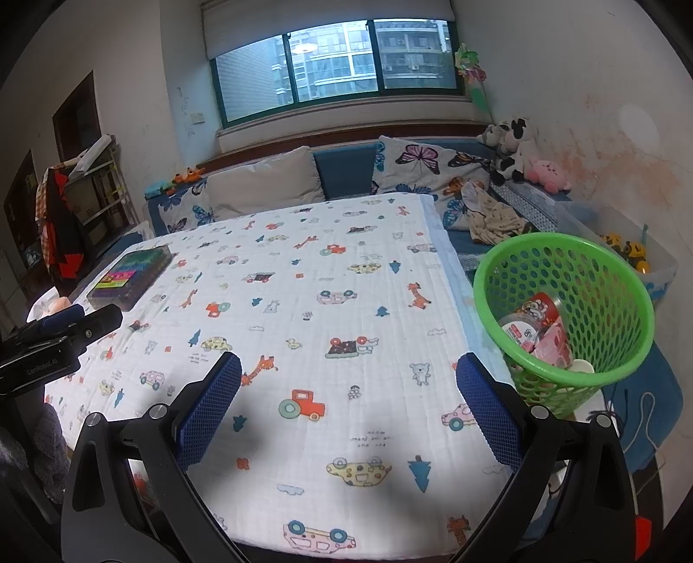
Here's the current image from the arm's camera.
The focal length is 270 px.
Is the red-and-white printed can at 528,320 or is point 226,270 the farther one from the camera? Point 226,270.
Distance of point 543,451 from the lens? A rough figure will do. 5 cm.
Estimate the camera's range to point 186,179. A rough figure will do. 137 cm.
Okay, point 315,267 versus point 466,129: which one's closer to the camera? Point 315,267.
